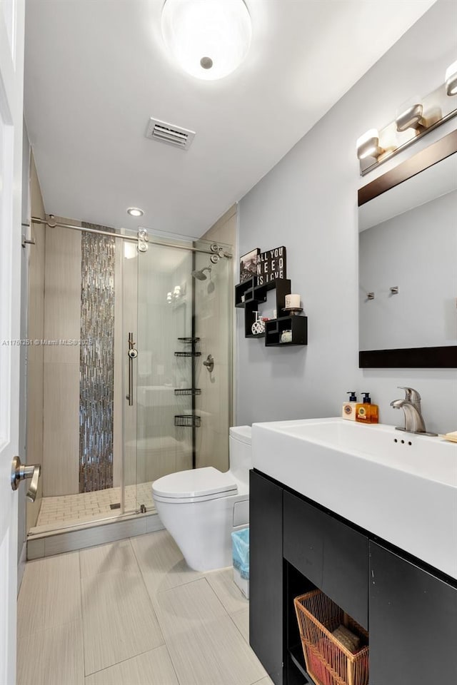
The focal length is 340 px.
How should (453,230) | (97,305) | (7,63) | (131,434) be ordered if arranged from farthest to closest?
1. (97,305)
2. (131,434)
3. (453,230)
4. (7,63)

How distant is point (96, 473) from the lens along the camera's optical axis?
3043mm

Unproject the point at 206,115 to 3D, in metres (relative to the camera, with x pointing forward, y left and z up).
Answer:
(1.77, 0.11, 1.18)

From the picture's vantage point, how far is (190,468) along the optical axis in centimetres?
267

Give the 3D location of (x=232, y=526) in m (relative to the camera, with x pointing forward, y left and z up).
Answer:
(1.91, -0.02, -1.04)

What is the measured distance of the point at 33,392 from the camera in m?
2.27

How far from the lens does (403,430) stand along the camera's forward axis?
124cm

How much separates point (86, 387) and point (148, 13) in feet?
8.48

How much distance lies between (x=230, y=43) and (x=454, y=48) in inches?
30.6

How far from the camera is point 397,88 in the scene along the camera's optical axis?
1374mm

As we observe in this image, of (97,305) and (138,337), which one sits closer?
(138,337)

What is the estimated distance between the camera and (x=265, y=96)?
165 cm

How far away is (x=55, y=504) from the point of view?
2.73 m

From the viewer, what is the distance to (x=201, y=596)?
5.53 ft

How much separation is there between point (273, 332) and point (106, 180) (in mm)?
1594

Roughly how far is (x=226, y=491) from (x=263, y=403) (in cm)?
63

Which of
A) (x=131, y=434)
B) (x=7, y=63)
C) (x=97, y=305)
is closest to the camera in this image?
(x=7, y=63)

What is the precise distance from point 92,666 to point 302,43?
2591 millimetres

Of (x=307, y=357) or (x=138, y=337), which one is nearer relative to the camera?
(x=307, y=357)

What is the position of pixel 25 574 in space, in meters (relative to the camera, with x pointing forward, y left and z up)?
(1.90, 1.13, -1.29)

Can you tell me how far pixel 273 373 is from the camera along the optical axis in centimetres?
220

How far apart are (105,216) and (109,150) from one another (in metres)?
0.96

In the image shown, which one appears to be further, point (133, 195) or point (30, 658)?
point (133, 195)
